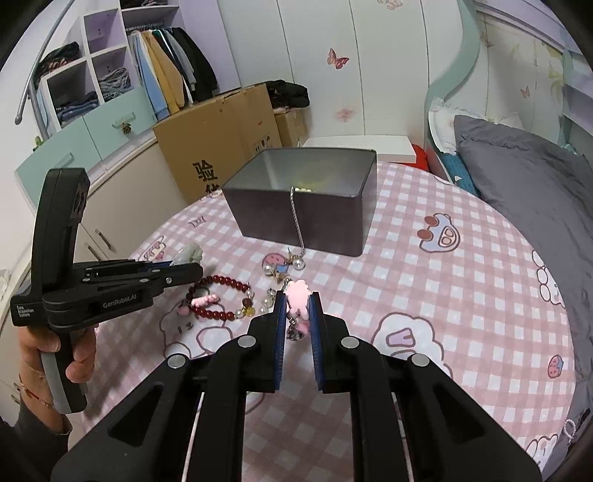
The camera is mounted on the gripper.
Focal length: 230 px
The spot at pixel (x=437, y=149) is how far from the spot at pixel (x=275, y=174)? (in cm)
107.2 centimetres
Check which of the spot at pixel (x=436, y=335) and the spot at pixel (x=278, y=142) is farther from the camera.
the spot at pixel (x=278, y=142)
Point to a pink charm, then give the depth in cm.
(x=298, y=295), 13.0 centimetres
